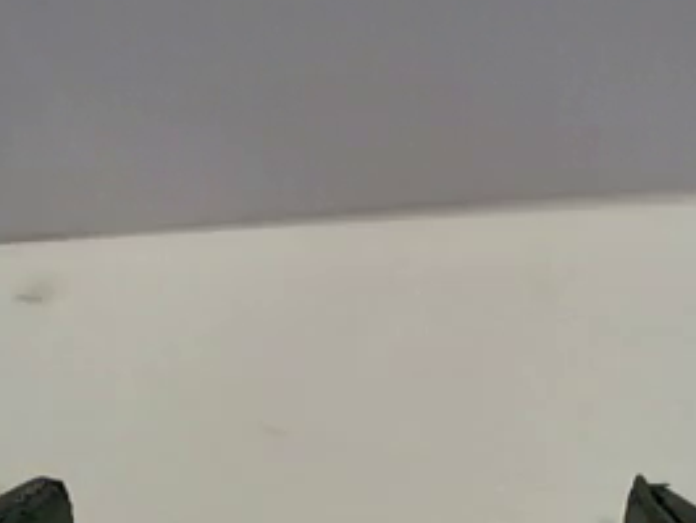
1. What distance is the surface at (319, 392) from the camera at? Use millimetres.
596 millimeters
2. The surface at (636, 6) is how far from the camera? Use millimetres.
523 millimeters
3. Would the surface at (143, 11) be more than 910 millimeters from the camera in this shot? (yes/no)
no
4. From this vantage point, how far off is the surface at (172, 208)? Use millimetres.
740 millimeters
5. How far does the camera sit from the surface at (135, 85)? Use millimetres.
661 millimeters
